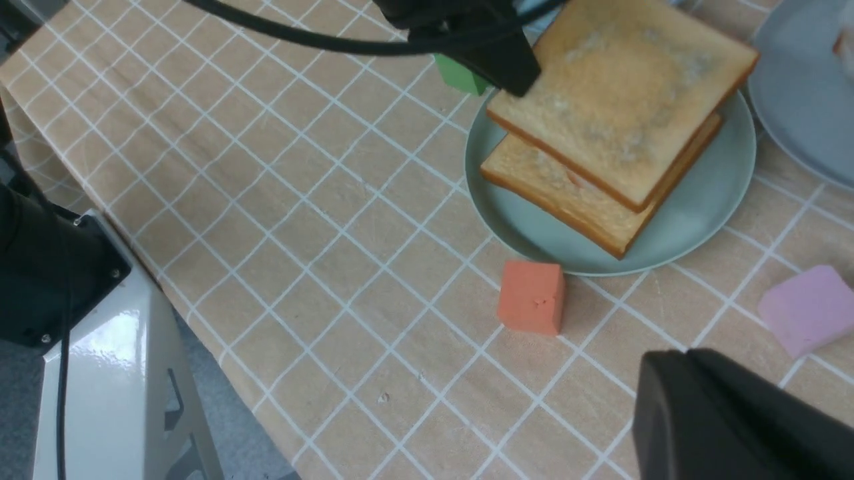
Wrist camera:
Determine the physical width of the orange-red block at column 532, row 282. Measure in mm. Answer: About 37 millimeters.
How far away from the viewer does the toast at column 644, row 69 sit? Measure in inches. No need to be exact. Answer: About 15 inches.
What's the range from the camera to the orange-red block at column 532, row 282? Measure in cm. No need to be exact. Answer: About 37 centimeters.
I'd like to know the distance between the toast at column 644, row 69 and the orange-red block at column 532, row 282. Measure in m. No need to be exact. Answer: About 0.15 meters.
